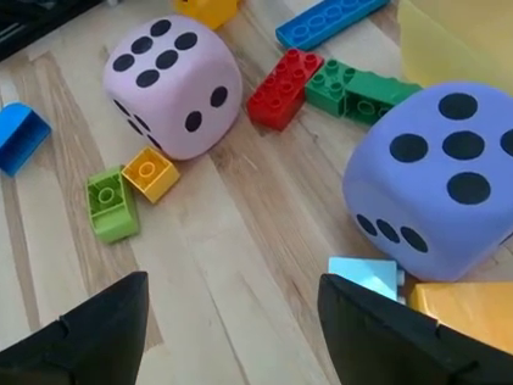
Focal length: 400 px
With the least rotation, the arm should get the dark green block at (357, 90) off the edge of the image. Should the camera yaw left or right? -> Left
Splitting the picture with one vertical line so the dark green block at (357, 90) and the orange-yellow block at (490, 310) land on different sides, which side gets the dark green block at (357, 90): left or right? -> Left
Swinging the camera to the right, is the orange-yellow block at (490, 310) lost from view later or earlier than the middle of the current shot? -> Later
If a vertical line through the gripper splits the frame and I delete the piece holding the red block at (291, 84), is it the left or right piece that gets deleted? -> Right
